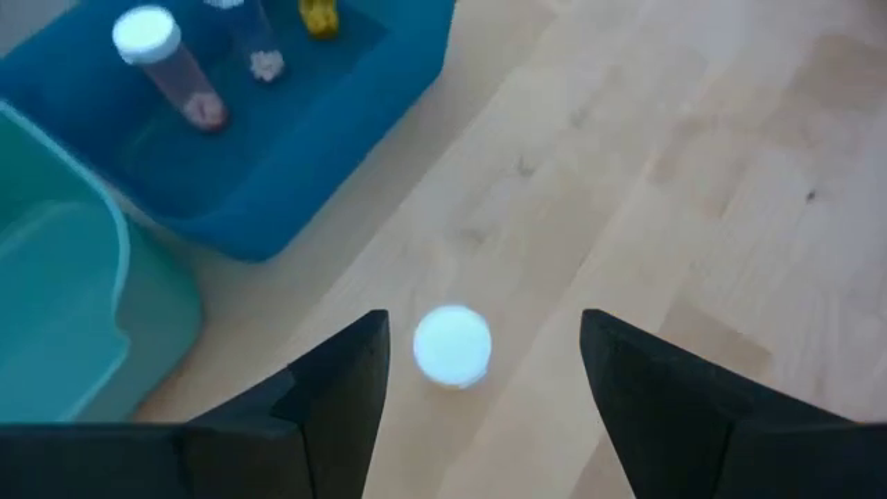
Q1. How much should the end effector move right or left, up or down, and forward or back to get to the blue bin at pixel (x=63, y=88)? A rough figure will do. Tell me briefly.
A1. 187 mm to the left, 57 mm up and 121 mm forward.

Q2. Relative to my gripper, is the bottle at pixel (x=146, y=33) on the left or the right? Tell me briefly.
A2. The bottle at pixel (x=146, y=33)? left.

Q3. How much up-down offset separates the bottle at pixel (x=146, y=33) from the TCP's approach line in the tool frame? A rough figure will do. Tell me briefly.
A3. About 79 mm up.

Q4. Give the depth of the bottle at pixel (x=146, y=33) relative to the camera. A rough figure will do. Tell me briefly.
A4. Approximately 194 mm.

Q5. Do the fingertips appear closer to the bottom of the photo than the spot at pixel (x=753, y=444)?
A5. No.

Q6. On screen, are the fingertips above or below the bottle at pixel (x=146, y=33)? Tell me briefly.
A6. In the photo, the fingertips are below the bottle at pixel (x=146, y=33).

